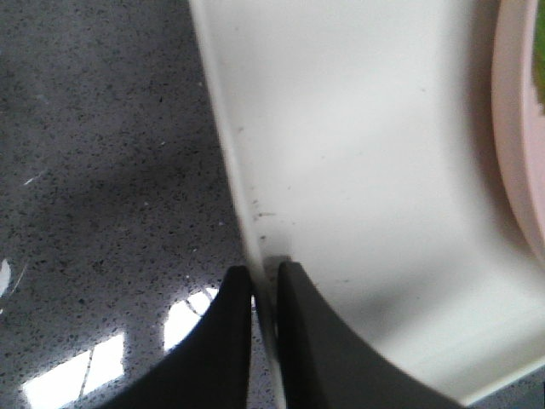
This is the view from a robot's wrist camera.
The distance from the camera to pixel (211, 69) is 12.3 cm.
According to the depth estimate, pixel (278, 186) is 12.7 cm from the camera.
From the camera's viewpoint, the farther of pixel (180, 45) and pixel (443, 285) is pixel (180, 45).
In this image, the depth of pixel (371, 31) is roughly 13.0 cm.
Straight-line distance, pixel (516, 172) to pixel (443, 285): 4.4 cm.
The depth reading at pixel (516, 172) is 13.9 cm.
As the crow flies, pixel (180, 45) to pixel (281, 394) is 21.6 cm.
